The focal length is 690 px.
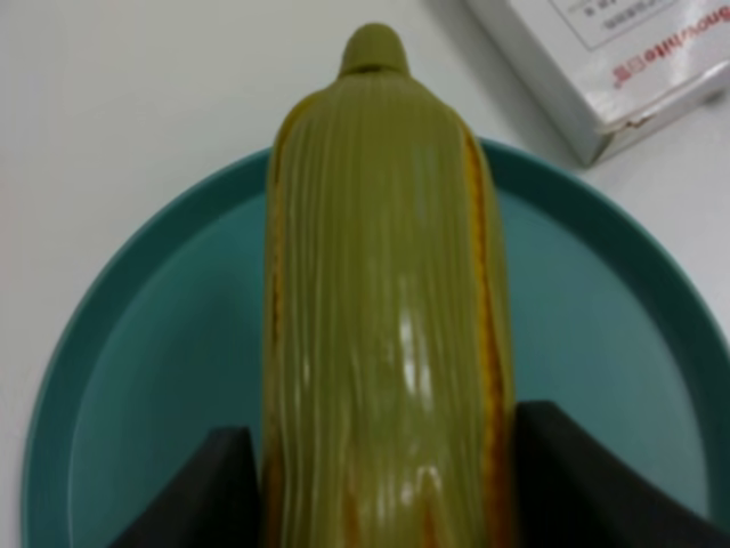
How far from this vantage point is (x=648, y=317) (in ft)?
0.726

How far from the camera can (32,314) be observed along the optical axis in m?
0.241

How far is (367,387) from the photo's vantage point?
94mm

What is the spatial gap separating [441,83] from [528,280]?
8.3 centimetres

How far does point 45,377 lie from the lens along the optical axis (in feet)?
0.732

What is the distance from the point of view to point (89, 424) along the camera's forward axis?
0.738ft

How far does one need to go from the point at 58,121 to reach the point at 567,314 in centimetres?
19.8

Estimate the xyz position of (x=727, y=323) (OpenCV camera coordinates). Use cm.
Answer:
(11.5, 1.7, 22.3)

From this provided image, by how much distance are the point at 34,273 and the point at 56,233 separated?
0.052ft

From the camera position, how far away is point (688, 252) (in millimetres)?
231

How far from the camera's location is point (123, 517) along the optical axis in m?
0.215

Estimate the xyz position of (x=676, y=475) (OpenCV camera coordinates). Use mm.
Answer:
(93, 61, 208)

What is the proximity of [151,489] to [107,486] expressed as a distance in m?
0.014

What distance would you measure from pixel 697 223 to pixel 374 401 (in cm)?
18.1

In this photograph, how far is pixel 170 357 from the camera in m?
0.229

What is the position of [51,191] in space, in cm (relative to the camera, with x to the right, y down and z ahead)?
(-11.4, -2.9, 25.5)

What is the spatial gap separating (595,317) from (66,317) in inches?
6.95

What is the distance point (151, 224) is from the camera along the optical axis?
229 millimetres
